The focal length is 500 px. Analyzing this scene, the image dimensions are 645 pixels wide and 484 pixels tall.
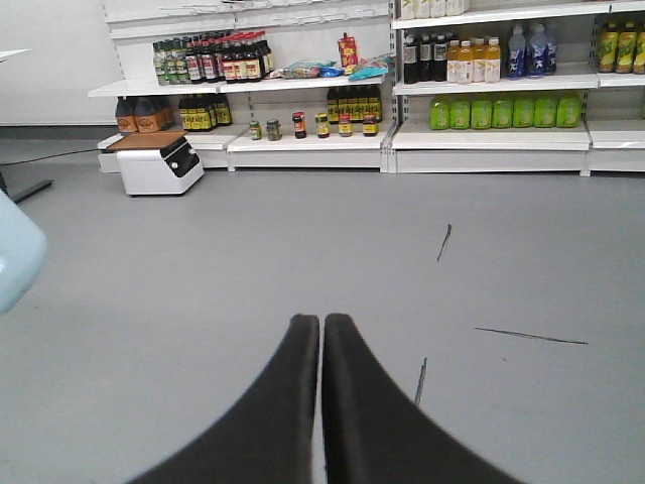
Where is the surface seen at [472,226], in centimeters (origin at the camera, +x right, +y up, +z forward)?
(62.4, 0.7, 204.2)

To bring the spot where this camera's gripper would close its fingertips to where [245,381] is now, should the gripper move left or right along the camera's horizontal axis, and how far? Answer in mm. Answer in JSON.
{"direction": "left", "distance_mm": 208}

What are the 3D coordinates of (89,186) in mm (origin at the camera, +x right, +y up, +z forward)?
(-1376, 252, 3012)

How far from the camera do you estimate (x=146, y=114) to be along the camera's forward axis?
122.75 inches

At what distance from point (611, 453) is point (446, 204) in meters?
1.29

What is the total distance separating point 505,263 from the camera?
1778mm

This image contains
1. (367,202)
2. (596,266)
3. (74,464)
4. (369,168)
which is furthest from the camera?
(369,168)

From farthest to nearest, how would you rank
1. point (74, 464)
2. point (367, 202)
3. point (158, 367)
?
point (367, 202) → point (158, 367) → point (74, 464)

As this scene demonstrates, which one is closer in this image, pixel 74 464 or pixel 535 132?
pixel 74 464

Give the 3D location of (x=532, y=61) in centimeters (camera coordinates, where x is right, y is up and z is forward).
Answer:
(97.9, 76.8, 230.4)

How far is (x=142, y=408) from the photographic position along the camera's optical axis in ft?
4.50

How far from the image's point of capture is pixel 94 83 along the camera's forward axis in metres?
3.54

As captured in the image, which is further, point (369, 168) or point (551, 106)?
point (369, 168)

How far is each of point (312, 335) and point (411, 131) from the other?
2.69 m

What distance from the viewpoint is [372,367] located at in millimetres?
89

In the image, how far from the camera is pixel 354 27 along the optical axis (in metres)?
2.79

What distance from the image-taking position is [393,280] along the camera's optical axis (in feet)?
5.79

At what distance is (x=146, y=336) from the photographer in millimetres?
1648

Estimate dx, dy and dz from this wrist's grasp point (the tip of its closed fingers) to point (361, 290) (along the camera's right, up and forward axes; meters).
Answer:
(0.145, -0.189, 1.612)

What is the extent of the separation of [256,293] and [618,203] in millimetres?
1595

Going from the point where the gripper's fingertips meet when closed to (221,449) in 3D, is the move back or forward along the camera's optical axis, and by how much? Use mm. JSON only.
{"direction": "back", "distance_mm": 55}

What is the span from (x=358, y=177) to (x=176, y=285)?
1.14m

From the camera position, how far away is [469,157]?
246.8cm

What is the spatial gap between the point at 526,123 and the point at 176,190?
183.7 cm

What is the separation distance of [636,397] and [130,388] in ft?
4.36

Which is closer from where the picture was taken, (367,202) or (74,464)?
(74,464)

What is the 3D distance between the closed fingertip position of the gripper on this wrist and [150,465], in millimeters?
1275
